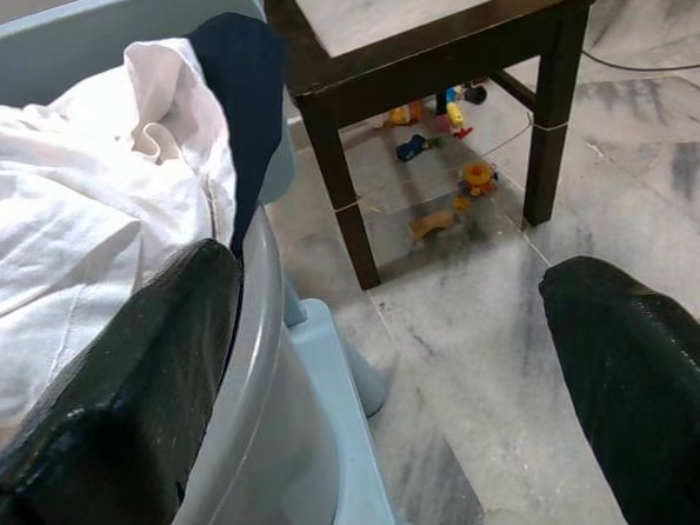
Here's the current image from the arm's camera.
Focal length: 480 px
The extra depth of point x=682, y=101 over point x=206, y=486 is 85 centimeters.
Point x=112, y=231 has a depth from the camera of 18 centimeters.
The scene depth at point x=72, y=221 is 18 centimeters.
The camera is separated from point x=535, y=166 by 81 centimeters.
The segment joining point x=681, y=489 and point x=112, y=231 has a length of 19 centimeters.
Of point x=681, y=489 and point x=627, y=84, the camera is closer to point x=681, y=489.
A string stretched from point x=206, y=486 to point x=682, y=101 would measure 122 centimeters.
